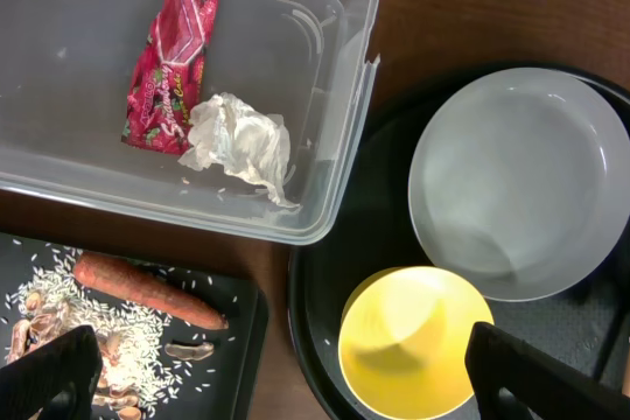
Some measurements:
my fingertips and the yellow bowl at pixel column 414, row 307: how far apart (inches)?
Looks like 10.2 inches.
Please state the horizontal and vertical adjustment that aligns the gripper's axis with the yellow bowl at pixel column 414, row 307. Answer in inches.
Shift 4.3 inches to the right and 5.7 inches down.
